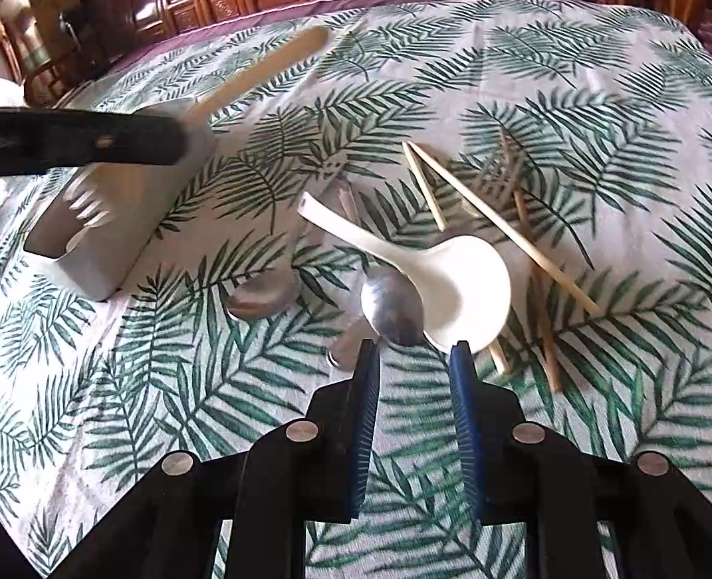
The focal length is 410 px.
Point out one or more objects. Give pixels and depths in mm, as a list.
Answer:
- metal fork (496,178): 255 mm
- white ceramic spoon (463,291): 197 mm
- grey tray (104,264): 274 mm

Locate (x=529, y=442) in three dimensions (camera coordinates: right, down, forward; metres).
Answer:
(0.034, 0.032, 0.075)

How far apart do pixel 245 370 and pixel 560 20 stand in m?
0.539

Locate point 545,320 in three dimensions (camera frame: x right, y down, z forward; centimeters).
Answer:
(9.4, 1.7, 18.9)

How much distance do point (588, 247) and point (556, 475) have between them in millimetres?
181

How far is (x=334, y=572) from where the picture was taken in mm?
148

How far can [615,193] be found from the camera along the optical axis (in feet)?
0.729

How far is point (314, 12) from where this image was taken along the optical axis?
3.242 feet

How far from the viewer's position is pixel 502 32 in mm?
401

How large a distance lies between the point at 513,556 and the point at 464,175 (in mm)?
230

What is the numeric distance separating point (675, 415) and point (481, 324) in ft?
0.349

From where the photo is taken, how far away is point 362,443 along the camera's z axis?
0.281ft

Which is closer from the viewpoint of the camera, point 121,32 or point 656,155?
point 656,155

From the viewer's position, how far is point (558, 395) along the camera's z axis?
0.167 meters

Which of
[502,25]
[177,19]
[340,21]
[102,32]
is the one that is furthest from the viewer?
[102,32]

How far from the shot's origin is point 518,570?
0.128 meters

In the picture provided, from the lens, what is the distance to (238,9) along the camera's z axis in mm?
1233

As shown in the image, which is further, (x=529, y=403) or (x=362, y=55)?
(x=362, y=55)
